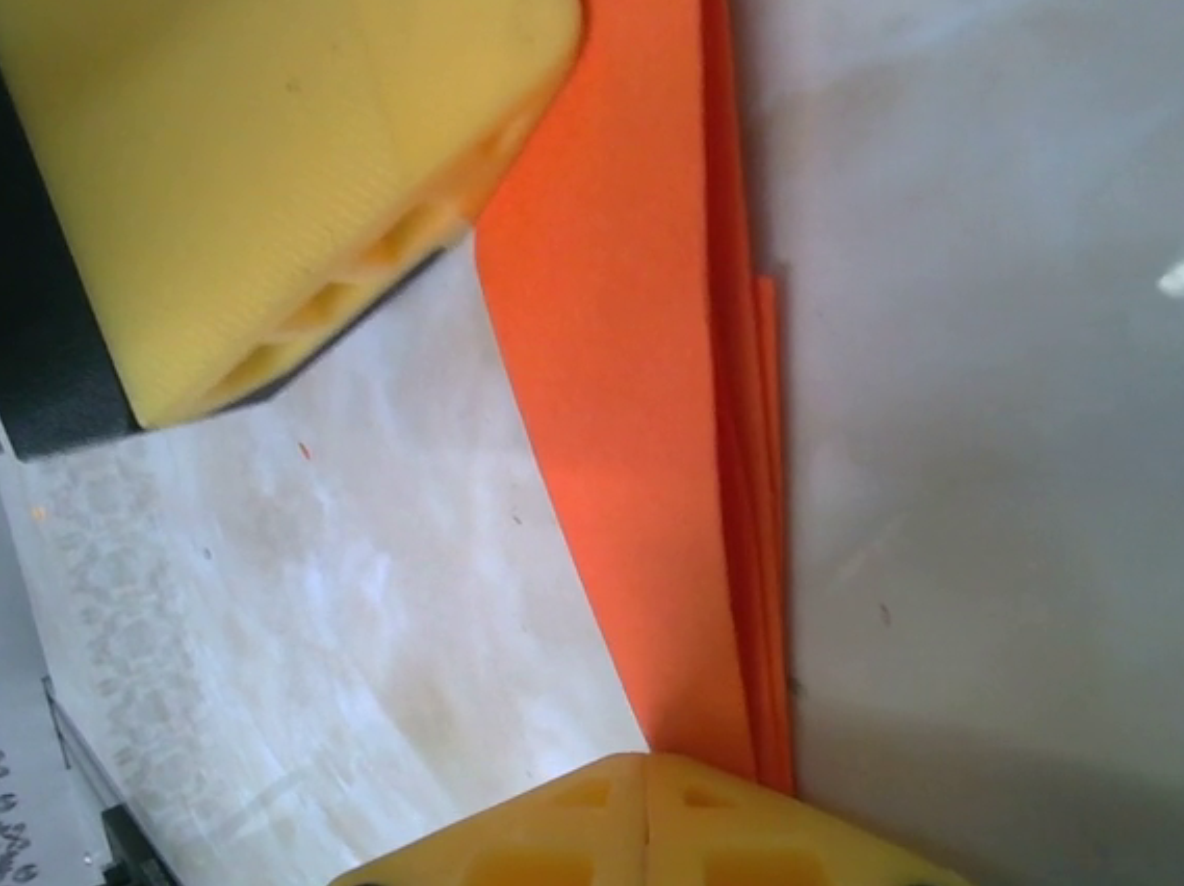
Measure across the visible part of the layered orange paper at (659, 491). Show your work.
Actual size ≈ 7.0 cm
Edges: (586, 26), (701, 757)
Size in the image = √((701 - 586)² + (757 - 26)²) = 740 px
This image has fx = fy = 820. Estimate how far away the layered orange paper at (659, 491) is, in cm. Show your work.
Depth = focal length · actual size / size in the image = 820 · 7.0 / 740 = 7.8 cm
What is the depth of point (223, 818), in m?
0.266
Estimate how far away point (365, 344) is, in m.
0.124
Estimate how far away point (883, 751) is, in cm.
7.3
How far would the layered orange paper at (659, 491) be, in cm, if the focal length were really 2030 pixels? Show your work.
Depth = focal length · actual size / size in the image = 2030 · 7.0 / 740 = 19.2 cm
